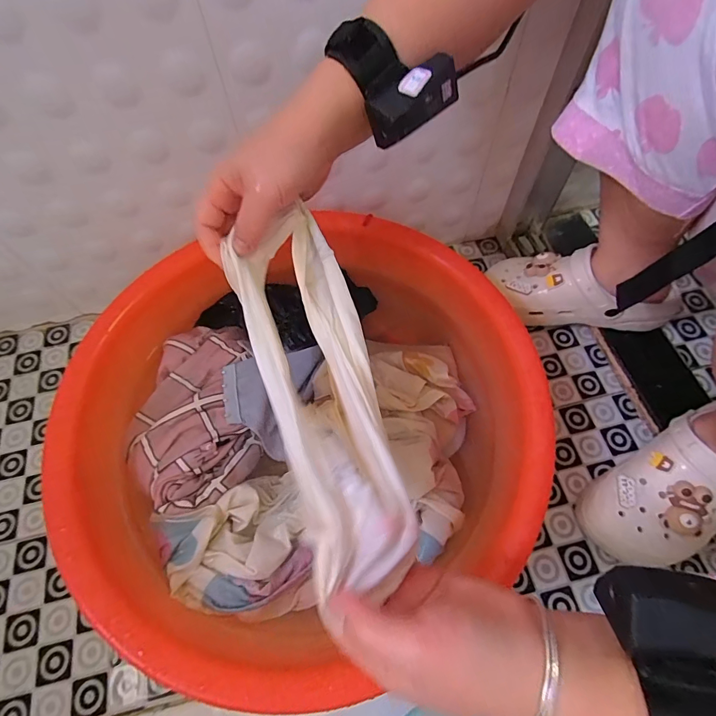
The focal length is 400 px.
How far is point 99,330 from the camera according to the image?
41.9 cm

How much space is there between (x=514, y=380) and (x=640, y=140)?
208 millimetres

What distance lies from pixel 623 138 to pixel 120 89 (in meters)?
0.415

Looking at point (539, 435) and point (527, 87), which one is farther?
point (527, 87)

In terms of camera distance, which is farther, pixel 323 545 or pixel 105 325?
pixel 105 325

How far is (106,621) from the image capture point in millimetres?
302

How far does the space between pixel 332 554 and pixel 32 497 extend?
0.456 m

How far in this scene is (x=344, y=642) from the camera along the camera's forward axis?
0.196 meters

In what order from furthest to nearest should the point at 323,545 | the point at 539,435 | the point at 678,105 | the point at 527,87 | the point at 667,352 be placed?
the point at 667,352, the point at 527,87, the point at 539,435, the point at 678,105, the point at 323,545

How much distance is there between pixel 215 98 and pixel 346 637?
43.8 cm

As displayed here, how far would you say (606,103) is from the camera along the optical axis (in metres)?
0.296

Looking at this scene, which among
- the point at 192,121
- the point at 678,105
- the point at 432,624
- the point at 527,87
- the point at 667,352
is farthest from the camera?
the point at 667,352

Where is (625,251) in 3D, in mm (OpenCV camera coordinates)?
(291, -115, 438)

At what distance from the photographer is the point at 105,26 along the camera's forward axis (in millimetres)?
311

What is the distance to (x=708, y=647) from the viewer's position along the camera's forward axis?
0.560 ft

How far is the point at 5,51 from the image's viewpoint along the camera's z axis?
31.0 centimetres

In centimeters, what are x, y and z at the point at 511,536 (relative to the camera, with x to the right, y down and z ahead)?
(12.0, 14.0, 31.6)

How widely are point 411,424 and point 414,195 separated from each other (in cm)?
30.8

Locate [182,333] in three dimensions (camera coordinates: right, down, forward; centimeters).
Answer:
(-20.7, -2.8, 47.5)

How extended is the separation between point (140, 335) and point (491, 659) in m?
0.429

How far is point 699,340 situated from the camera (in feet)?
1.685

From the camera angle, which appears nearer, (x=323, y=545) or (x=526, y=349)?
(x=323, y=545)

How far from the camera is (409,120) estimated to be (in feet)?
0.889
